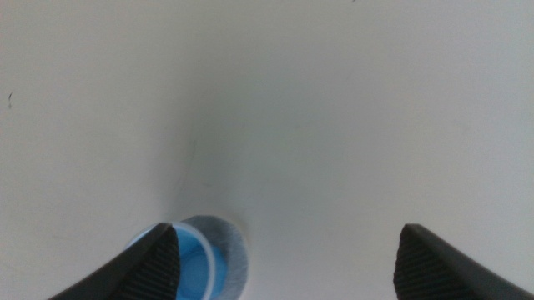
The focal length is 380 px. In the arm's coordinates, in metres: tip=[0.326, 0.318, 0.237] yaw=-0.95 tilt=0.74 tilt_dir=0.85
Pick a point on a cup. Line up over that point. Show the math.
Cup: pixel (193, 256)
Where the gripper would land: (327, 277)
Error right in the picture ≈ -0.113 m
Error up in the picture ≈ 0.018 m
Picture right, in the arm's axes = (cos(yaw), sin(yaw)) = (cos(-0.95), sin(-0.95)) = (0.582, -0.813)
Picture up, in the arm's axes = (-sin(yaw), cos(yaw)) = (0.813, 0.582)
Move = error right * picture right + error up * picture up = -0.113 * (0.582, -0.813) + 0.018 * (0.813, 0.582) = (-0.051, 0.102) m
Target = tip + move = (0.326, 0.318) + (-0.051, 0.102) = (0.275, 0.420) m
Length of the move = sqrt((-0.051)^2 + 0.102^2) = 0.114 m
Already lined up (within 0.02 m)? 0.114 >= 0.02, so no
